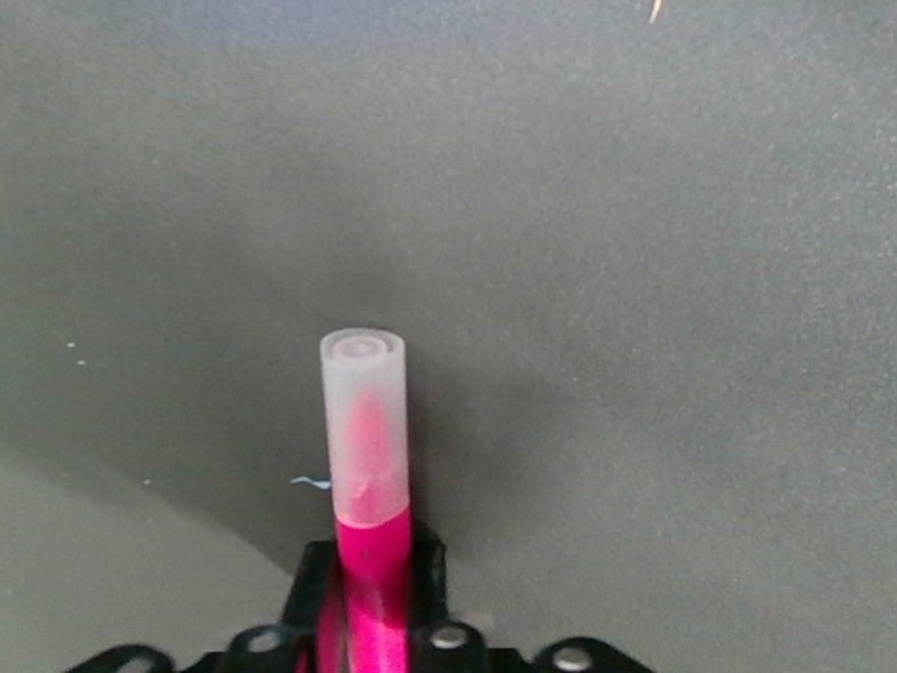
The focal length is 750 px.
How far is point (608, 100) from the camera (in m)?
0.111
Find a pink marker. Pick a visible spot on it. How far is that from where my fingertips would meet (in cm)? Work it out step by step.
Where the fingertips would meet: pixel (377, 619), depth ≈ 16.4 cm
Pink marker: pixel (365, 359), depth ≈ 12.7 cm
Ahead = object depth - fingertip depth = 12.7 - 16.4 = -3.7 cm
Right of the fingertips ≈ 0.0 cm
Down from the fingertips ≈ -5.9 cm
Total distance = √(ahead² + right² + down²) = √((-3.7)² + 0.0² + (-5.9)²) = 7.0 cm
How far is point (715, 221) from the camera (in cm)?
11.5
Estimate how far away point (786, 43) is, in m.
0.103
